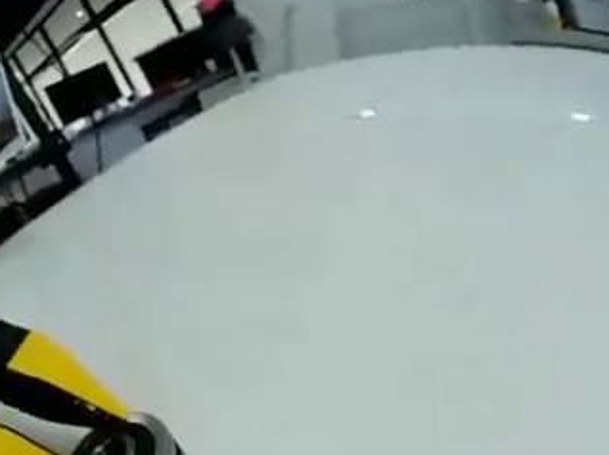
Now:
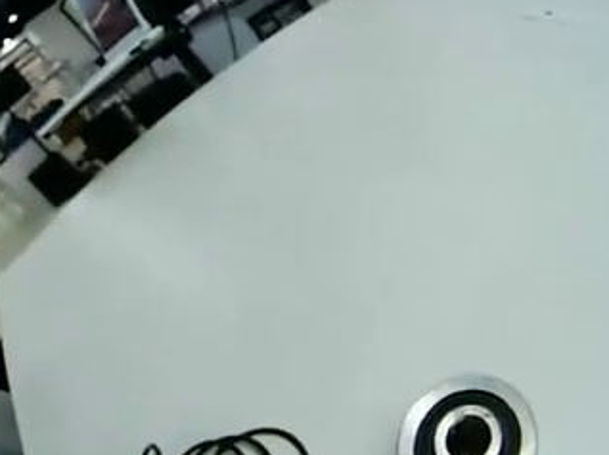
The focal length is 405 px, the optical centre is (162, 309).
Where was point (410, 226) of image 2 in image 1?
[149, 315]
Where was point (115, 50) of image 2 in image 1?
[0, 156]
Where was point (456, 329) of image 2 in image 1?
[151, 390]
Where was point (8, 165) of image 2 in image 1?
out of view
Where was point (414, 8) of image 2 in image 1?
[260, 120]
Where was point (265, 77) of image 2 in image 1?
[113, 190]
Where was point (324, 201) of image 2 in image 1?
[100, 299]
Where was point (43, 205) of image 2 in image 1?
out of view
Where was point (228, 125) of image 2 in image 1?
[67, 234]
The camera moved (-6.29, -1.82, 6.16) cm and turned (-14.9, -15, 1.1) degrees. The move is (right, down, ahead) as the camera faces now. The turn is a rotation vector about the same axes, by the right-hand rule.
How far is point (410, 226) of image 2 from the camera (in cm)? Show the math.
Same point in image 1: (149, 315)
Lens distortion: too large to triangulate
Depth ≈ 15.9 cm
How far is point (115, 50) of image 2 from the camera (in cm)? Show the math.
Same point in image 1: (0, 156)
Lens distortion: too large to triangulate
Depth ≈ 68.3 cm
